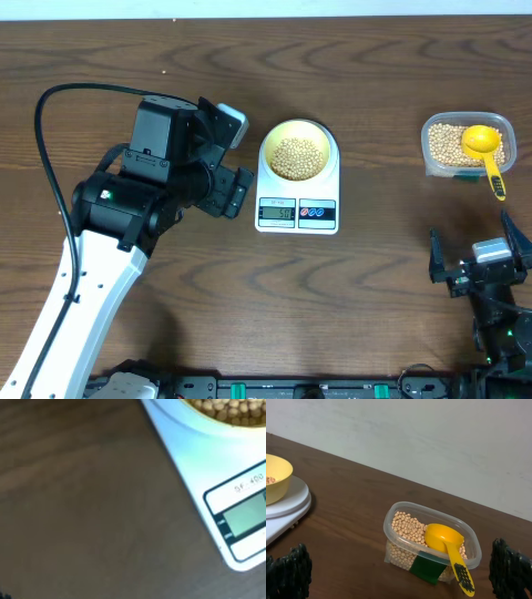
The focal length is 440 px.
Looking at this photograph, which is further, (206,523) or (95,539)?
(95,539)

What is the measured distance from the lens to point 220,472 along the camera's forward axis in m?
0.305

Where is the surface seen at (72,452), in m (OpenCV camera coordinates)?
(-0.044, -0.035, 0.339)

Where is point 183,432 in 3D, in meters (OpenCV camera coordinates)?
(0.036, -0.047, 0.308)

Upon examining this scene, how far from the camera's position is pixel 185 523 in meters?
0.326

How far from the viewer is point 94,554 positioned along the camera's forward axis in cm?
33.0

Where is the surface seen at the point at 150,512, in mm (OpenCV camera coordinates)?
(13, 9, 330)

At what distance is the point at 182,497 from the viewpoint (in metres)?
0.328

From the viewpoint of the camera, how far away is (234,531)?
12.00 inches

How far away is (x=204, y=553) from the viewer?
323mm

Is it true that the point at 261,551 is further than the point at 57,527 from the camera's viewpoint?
No

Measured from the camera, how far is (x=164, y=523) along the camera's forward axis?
0.328 metres

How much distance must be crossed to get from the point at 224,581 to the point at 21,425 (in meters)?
0.191

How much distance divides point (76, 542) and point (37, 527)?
0.031 metres

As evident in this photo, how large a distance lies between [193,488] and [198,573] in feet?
0.209

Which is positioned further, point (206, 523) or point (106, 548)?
point (106, 548)

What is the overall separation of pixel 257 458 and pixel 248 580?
0.089 metres

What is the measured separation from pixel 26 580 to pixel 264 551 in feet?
0.555

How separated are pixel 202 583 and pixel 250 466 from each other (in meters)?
0.091

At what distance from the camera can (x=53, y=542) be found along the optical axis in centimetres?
33.4

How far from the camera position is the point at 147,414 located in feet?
1.104
